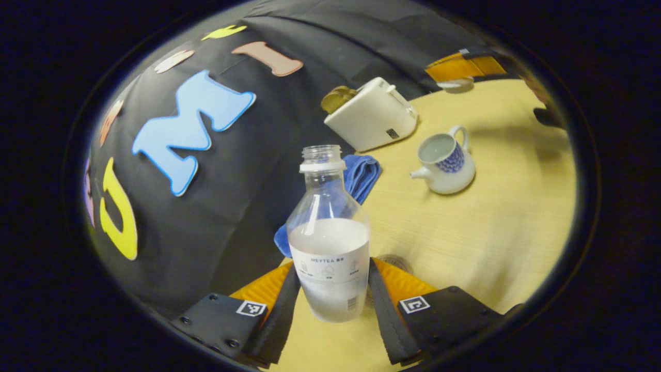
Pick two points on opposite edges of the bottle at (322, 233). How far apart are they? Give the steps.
Physical size ~ 5.4 cm
Opposite edges: (287, 233), (369, 233)
Apparent size = 369 - 287 = 82 px
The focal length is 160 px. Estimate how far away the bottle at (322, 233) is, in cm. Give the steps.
Distance = focal length * physical size / apparent size = 160 * 5.4 / 82 = 10.5 cm
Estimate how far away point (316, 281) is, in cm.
9.5
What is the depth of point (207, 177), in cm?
33.8
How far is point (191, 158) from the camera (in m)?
0.31
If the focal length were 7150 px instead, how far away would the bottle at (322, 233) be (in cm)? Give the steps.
Distance = focal length * physical size / apparent size = 7150 * 5.4 / 82 = 470.9 cm
